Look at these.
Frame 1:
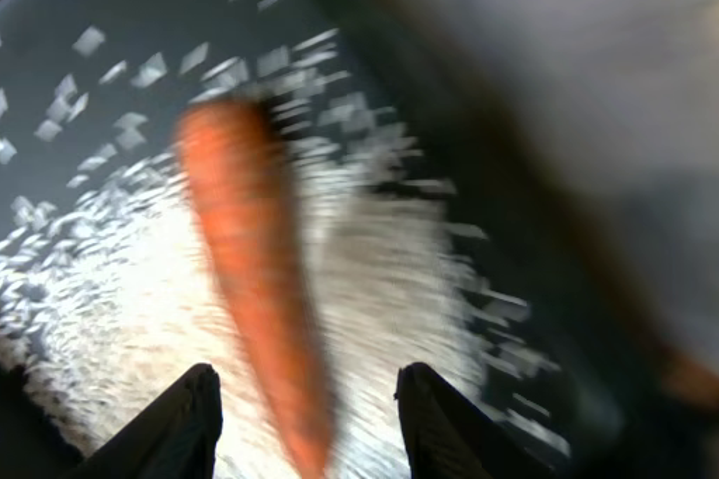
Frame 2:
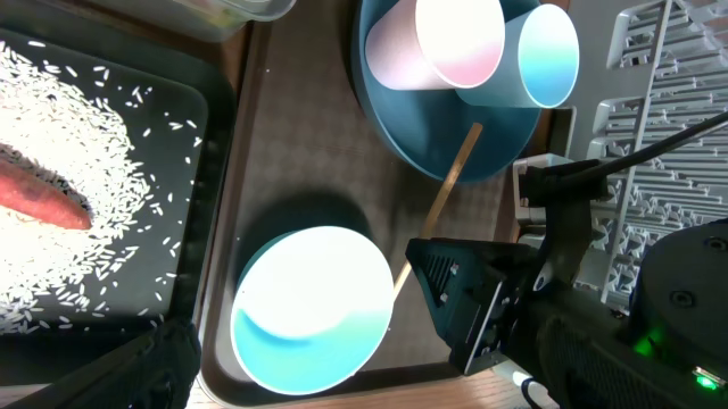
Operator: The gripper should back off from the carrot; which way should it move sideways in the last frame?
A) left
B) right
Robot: B) right
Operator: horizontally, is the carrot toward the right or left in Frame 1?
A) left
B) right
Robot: A) left
